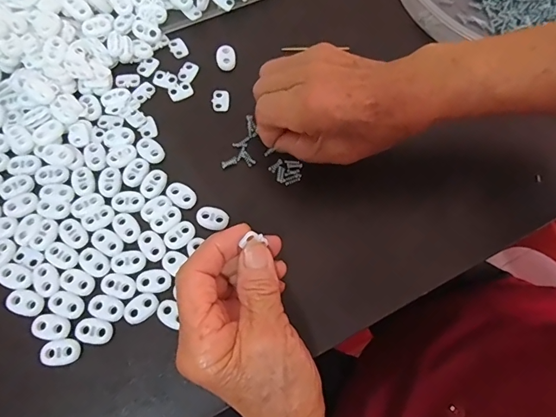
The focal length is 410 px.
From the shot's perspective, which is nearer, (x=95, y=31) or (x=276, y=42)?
(x=95, y=31)

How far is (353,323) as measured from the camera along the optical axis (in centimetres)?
27.6

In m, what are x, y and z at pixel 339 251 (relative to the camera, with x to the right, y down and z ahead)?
(0.044, 0.031, 0.296)

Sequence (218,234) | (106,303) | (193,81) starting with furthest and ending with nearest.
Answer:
(193,81) > (106,303) > (218,234)

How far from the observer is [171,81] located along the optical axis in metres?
0.334

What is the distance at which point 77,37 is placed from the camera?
326 millimetres

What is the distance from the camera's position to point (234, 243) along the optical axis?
235 millimetres

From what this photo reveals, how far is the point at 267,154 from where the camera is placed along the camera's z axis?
0.317m

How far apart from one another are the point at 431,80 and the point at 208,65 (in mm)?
181

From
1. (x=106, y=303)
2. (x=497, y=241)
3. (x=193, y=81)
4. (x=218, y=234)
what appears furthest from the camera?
(x=193, y=81)

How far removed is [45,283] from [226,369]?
0.145m

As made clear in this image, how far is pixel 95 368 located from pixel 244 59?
255 mm

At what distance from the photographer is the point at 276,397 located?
0.207 metres

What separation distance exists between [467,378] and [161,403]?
8.53 inches

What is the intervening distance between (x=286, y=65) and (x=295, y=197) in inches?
3.67

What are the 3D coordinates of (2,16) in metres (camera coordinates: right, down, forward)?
(-0.206, -0.143, 0.309)

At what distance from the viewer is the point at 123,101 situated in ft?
1.050

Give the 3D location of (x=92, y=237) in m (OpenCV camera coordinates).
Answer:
(-0.126, 0.019, 0.282)

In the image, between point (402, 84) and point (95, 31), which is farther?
point (95, 31)

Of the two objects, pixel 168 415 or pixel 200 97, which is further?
pixel 200 97

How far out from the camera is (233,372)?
203 mm

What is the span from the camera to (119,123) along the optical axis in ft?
1.032

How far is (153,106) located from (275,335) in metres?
0.207
